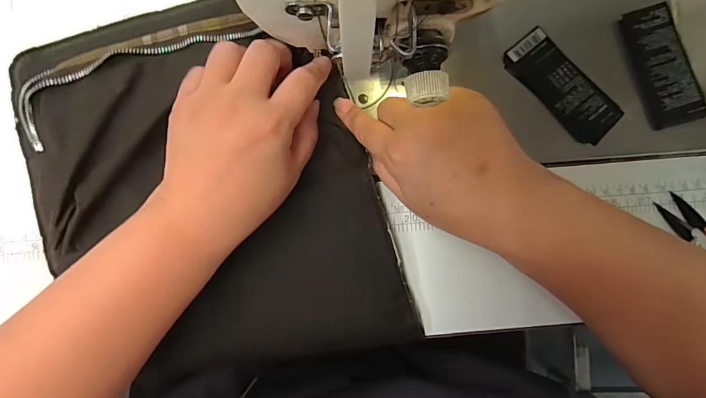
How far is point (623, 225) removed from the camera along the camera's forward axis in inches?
9.23

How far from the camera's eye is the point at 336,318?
0.30 m

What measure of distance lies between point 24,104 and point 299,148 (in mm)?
210

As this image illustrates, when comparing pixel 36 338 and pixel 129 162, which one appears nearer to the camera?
pixel 36 338

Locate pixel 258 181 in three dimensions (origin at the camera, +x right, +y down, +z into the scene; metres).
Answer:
(-0.059, -0.011, 0.247)

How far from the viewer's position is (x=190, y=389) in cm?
42.0

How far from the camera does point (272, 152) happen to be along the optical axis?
0.24 m

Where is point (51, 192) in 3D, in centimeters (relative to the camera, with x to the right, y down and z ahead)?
(-22.1, -0.5, 29.0)

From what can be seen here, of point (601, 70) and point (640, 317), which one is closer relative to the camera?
point (640, 317)

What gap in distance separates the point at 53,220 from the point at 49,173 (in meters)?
0.04

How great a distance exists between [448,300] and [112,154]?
27.1cm

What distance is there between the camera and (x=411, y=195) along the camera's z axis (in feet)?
0.80

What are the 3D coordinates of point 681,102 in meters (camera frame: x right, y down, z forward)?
(0.248, -0.073, 0.289)

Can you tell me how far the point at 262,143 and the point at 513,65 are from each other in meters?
0.20

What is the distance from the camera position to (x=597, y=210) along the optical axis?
0.767 ft

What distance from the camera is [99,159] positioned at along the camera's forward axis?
0.944 ft

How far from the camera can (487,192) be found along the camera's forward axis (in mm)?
227

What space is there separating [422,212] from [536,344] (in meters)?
0.86

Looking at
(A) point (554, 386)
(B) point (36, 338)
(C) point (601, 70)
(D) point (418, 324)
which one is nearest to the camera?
(B) point (36, 338)

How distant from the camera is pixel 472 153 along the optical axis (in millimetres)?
232

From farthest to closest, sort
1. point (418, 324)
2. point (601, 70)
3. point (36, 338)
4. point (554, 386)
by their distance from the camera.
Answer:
point (554, 386) → point (601, 70) → point (418, 324) → point (36, 338)

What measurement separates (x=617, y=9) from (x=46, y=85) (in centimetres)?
43.4

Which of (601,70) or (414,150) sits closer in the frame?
(414,150)
